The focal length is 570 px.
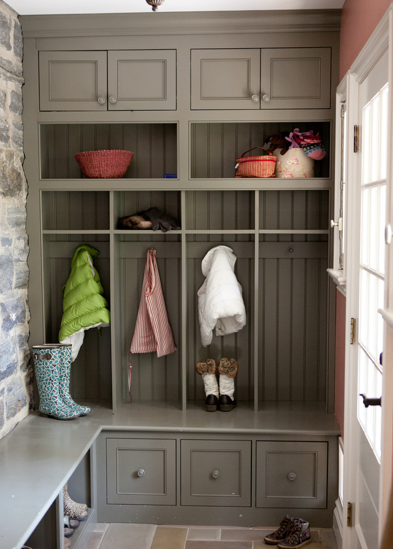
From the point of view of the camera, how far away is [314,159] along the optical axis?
3224 mm

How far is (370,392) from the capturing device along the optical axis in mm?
2257

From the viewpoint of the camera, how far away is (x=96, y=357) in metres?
3.60

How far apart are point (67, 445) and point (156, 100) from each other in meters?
1.90

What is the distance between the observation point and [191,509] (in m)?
3.08

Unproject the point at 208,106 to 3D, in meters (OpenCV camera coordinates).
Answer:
(0.06, -0.93, 3.15)

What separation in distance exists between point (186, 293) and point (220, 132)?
1.00m

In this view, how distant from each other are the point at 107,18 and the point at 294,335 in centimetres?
212

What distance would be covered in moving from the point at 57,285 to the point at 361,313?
1.93 meters

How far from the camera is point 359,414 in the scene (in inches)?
97.4

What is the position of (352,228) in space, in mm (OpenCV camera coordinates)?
(699, -204, 2556)

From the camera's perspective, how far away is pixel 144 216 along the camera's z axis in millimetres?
3396

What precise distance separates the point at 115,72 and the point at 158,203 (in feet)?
2.64

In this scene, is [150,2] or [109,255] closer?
[150,2]

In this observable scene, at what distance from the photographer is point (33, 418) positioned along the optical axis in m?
3.18

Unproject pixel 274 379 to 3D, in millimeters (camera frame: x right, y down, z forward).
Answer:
(486, 650, 3540)

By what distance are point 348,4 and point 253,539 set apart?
8.98ft

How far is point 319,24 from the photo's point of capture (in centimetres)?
307

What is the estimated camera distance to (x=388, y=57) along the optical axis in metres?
1.81

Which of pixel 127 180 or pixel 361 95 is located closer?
pixel 361 95
